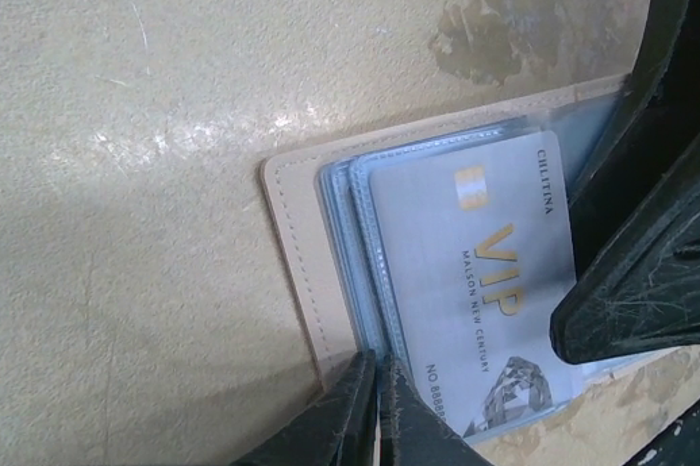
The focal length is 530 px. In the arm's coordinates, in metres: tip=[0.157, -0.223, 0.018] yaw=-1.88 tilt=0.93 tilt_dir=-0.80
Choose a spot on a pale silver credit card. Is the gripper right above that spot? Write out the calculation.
Pale silver credit card: at (472, 220)
Where the gripper would land: (366, 362)
Error right in the picture ≈ 0.020 m
Error up in the picture ≈ 0.040 m
Picture right, in the arm's axes = (cos(yaw), sin(yaw)) = (cos(-1.88), sin(-1.88)) = (-0.304, -0.953)
Picture up, in the arm's axes = (-sin(yaw), cos(yaw)) = (0.953, -0.304)
Move = error right · picture right + error up · picture up = 0.020 · (-0.304, -0.953) + 0.040 · (0.953, -0.304) = (0.032, -0.031) m
New position = tip + move = (0.157, -0.223) + (0.032, -0.031) = (0.189, -0.254) m
Distance to move = √(0.032² + (-0.031)²) = 0.045 m
Lined up (within 0.02 m)? 0.045 ≥ 0.02, so no
